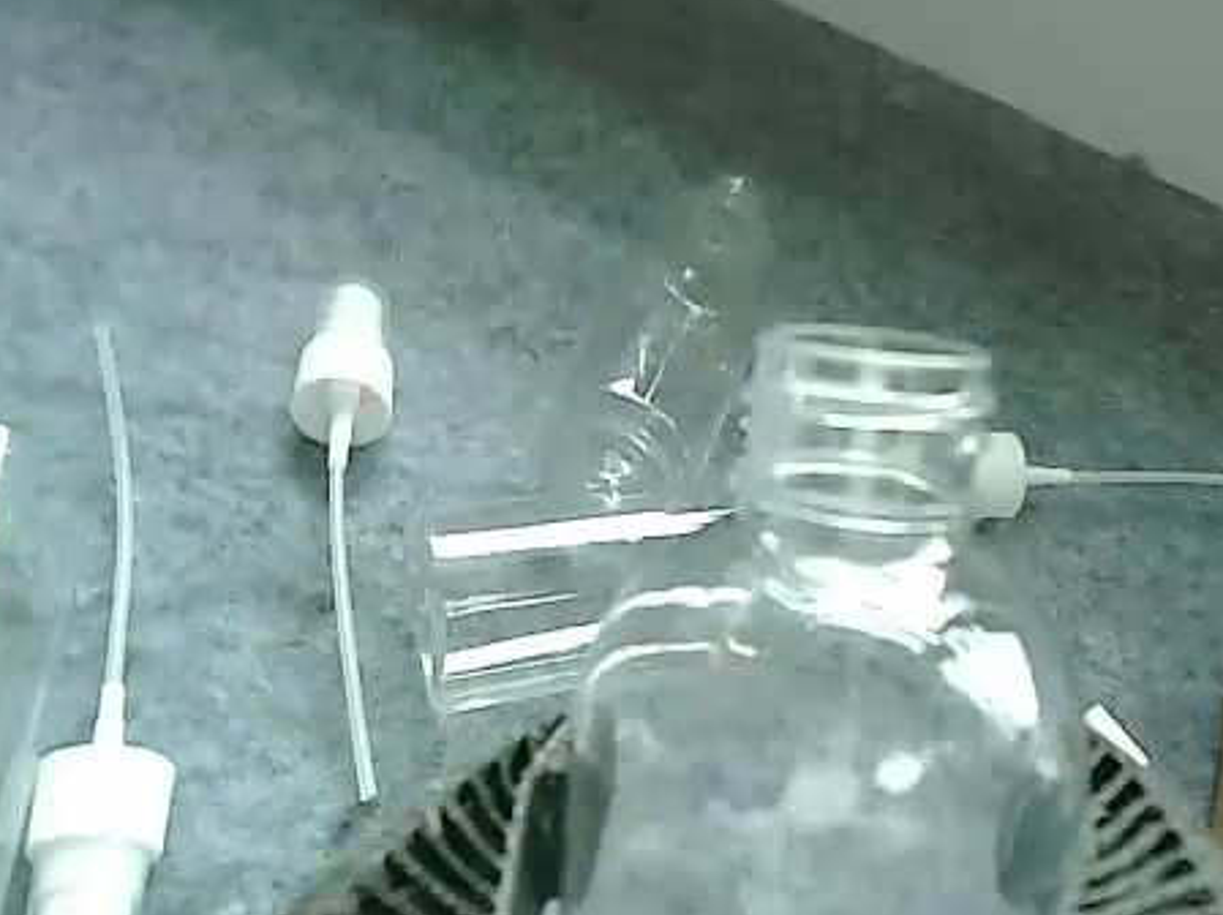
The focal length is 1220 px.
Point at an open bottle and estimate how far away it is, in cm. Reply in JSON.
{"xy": [851, 668], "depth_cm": 10.7}
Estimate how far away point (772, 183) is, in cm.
41.0
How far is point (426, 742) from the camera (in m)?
0.260
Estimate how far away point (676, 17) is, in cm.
45.9
